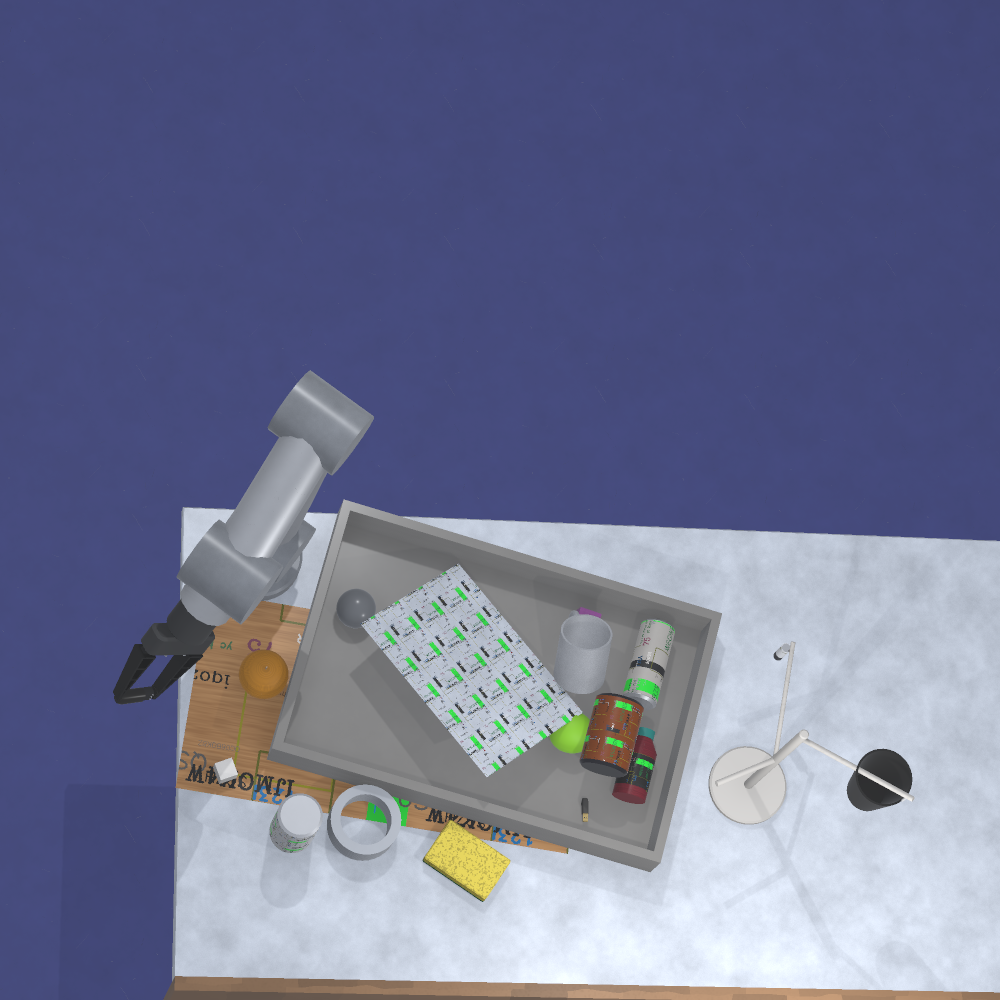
- How far from the camera would you say the ball at pixel (355, 607) is (meters)? Just the number.
= 5.19
- How far from the camera would you say the surface at (247, 663) is (meters)? Just the number.
= 5.14
- How far from the camera would you say the sponge at pixel (466, 860) is (meters)? Just the number.
= 5.15
- How far from the camera would you say the mug at pixel (582, 653) is (meters)? Just the number.
= 5.15
- How far from the camera would you say the surface at (580, 75) is (meters)? Just the number.
= 6.43
- How far from the camera would you say the surface at (890, 635) is (meters)? Just the number.
= 5.39
